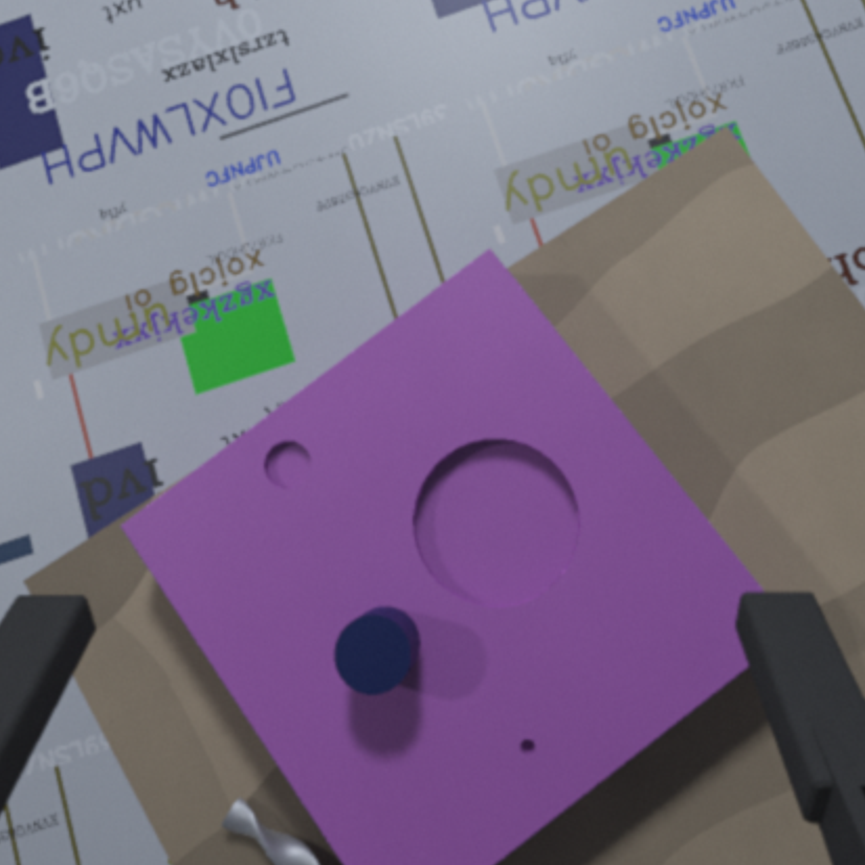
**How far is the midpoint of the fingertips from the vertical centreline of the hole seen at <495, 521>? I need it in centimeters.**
1.3

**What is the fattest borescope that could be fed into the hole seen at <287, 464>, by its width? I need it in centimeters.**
1.6

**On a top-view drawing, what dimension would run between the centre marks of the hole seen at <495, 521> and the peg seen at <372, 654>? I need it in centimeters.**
5.3

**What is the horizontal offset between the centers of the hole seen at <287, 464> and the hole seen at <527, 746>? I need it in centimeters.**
11.9

